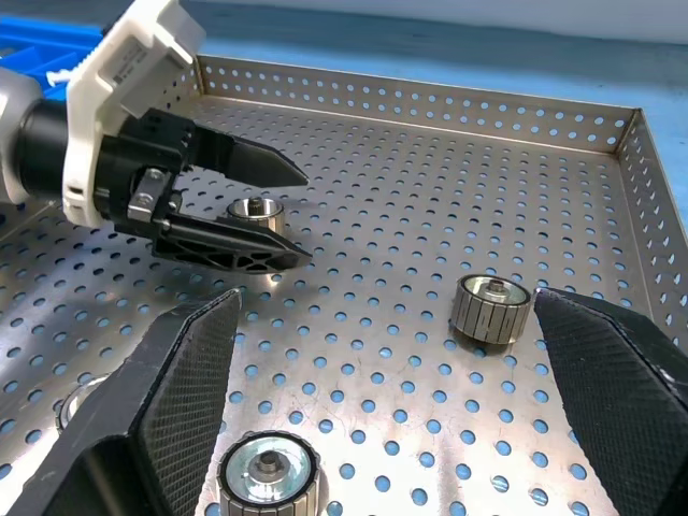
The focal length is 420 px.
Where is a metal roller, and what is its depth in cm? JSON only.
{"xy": [490, 305], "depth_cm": 20.4}
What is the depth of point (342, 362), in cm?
21.1
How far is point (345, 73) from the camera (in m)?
0.381
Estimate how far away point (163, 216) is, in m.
0.197
